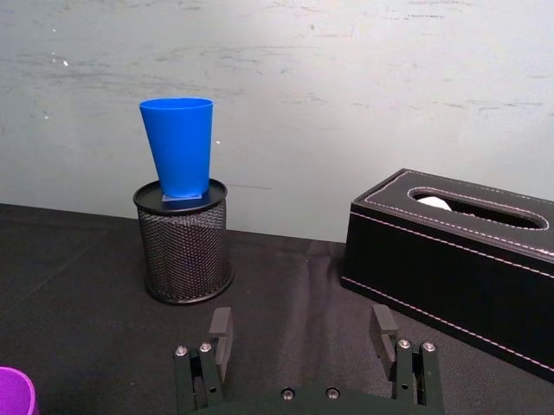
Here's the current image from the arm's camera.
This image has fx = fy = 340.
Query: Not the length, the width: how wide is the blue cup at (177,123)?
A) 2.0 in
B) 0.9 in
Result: A
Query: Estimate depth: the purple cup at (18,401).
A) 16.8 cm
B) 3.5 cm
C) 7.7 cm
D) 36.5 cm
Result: A
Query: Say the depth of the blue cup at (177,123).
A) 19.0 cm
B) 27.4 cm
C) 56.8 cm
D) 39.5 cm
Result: B
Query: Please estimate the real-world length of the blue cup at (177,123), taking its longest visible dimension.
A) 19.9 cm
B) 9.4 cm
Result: B
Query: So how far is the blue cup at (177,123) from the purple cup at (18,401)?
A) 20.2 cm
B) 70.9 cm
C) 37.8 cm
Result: A
